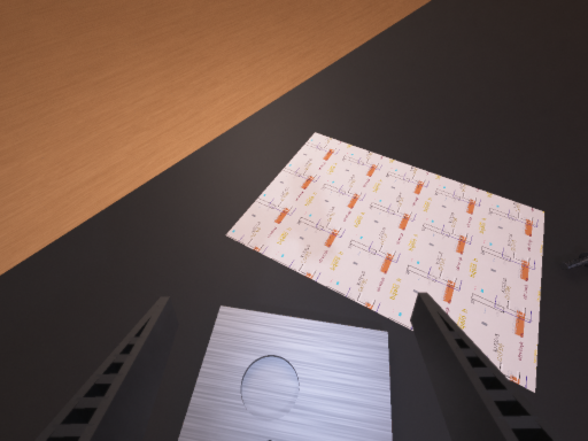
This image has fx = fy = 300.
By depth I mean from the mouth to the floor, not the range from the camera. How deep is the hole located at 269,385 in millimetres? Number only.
6
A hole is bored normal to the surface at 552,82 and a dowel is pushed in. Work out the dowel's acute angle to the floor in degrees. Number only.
90
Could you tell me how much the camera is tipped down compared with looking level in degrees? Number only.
52
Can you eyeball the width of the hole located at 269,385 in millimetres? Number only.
43
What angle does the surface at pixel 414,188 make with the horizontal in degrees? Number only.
0
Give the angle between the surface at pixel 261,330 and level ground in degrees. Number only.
0
